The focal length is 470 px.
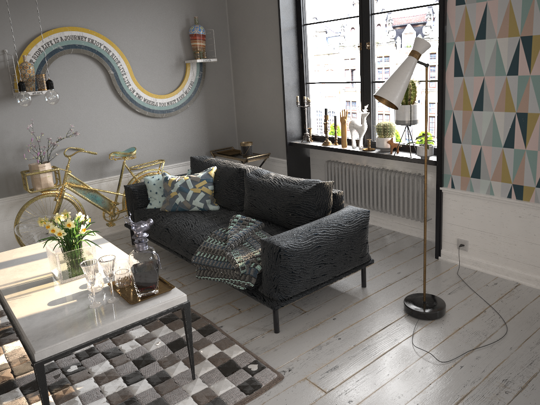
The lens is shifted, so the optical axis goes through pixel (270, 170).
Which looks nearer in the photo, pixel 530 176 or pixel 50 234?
pixel 530 176

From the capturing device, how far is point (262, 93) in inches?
203

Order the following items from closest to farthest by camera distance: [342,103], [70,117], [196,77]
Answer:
[70,117] < [196,77] < [342,103]

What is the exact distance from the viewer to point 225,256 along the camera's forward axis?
3.02 meters

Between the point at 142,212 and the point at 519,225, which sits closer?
the point at 519,225

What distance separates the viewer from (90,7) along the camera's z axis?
14.6 feet

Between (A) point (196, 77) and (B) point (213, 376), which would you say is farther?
(A) point (196, 77)

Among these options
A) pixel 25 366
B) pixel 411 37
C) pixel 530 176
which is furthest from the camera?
pixel 411 37

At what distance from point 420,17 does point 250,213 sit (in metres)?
37.9

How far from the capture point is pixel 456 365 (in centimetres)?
246

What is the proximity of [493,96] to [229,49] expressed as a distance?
10.4 feet

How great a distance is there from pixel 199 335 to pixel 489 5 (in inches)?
112

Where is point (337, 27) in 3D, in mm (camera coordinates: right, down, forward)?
(6411, -13573, 44143)

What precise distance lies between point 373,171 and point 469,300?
5.28ft

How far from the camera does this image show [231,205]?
3995 millimetres

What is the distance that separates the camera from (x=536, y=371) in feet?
7.77

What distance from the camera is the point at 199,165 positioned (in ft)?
14.3

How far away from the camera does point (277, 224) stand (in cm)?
358

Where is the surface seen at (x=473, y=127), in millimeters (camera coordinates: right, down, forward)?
(1462, -311, 3356)

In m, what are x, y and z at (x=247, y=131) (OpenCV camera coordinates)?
(-0.27, -0.47, 5.52)

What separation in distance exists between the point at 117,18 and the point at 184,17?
752 millimetres

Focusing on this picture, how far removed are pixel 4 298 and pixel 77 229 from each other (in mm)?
491

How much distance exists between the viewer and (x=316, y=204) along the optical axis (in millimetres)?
3270
